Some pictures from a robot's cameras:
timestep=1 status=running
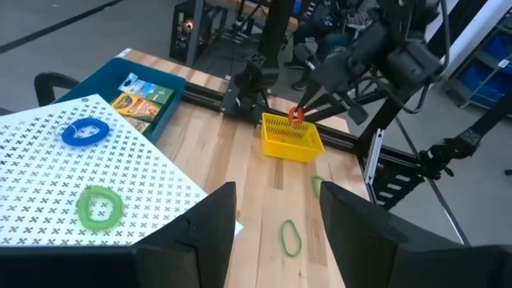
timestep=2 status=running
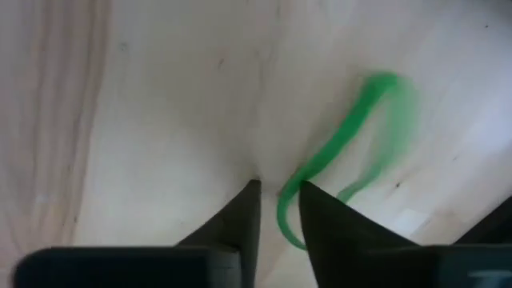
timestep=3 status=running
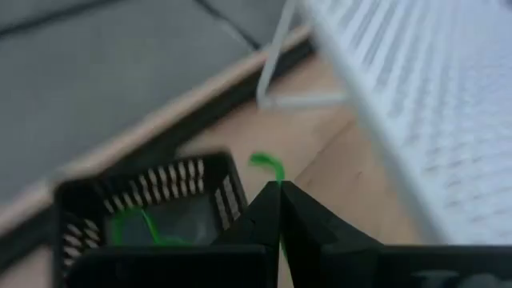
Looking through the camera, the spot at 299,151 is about 0.3 meters away.
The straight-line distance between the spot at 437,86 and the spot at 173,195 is 0.2 meters.
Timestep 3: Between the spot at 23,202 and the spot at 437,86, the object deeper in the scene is the spot at 23,202.
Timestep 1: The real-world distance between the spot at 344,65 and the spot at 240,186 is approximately 0.3 meters.
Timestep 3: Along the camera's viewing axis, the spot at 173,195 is 0.2 meters out.
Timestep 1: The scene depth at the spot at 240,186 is 0.6 meters.
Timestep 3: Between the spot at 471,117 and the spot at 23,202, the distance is 0.3 meters.
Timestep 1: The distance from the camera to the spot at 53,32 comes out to 2.3 meters.
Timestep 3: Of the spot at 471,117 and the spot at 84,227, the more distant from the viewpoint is the spot at 84,227.
